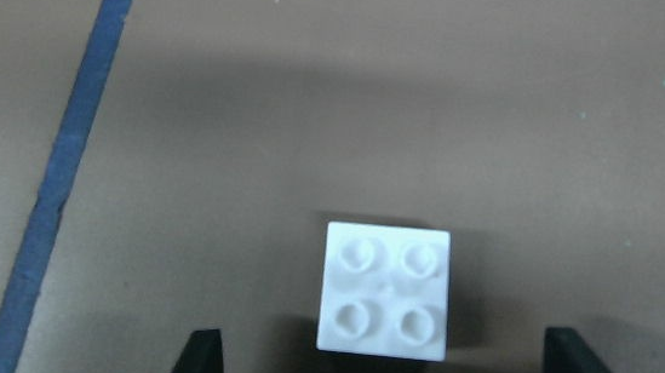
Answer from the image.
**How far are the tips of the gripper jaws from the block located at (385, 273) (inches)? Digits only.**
1.1

